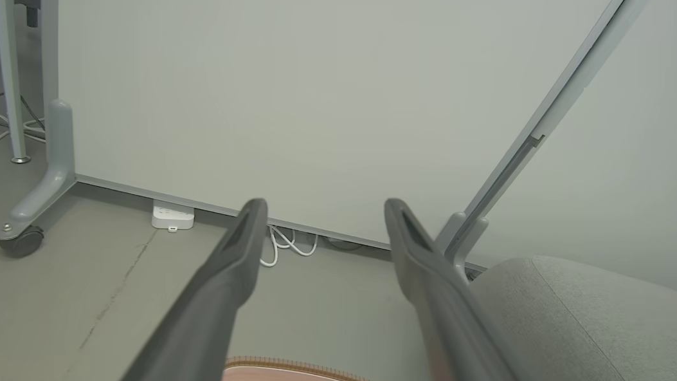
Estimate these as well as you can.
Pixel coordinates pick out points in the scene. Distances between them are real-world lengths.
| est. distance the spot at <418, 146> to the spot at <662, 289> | 59 centimetres |
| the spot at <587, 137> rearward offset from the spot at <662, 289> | 14 centimetres |
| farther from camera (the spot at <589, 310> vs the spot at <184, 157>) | the spot at <184, 157> |
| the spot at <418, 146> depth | 73 centimetres |
